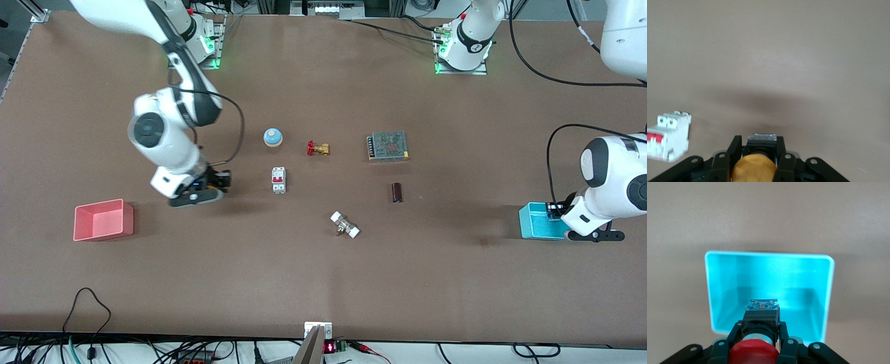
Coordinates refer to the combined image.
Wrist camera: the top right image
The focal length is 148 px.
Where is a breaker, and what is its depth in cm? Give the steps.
Location: (667, 138)
Opposite edges: (665, 161), (670, 113)
Apparent size = sqrt((670 - 665)^2 + (161 - 113)^2) = 48 px
Real size ≈ 8.1 cm
Depth = focal length * real size / apparent size = 148 * 8.1 / 48 = 25.0 cm
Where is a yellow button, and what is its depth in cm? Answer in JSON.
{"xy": [754, 168], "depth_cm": 11.5}
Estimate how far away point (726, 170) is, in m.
0.09
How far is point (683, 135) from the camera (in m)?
0.28
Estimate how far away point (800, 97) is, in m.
0.28
